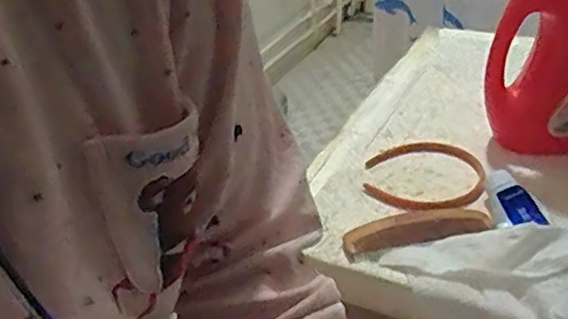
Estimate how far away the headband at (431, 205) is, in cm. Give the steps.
Opposite edges: (363, 184), (484, 184)
True size ≈ 14.2 cm
Size in the image = 484 - 363 = 121 px
Focal length ≈ 600 px
Depth = focal length * true size / size in the image = 600 * 14.2 / 121 = 70.4 cm
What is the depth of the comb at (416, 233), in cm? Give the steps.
Opposite edges: (342, 244), (486, 213)
True size ≈ 15.1 cm
Size in the image = sqrt((486 - 342)^2 + (244 - 213)^2) = 147 px
Depth = focal length * true size / size in the image = 600 * 15.1 / 147 = 61.6 cm
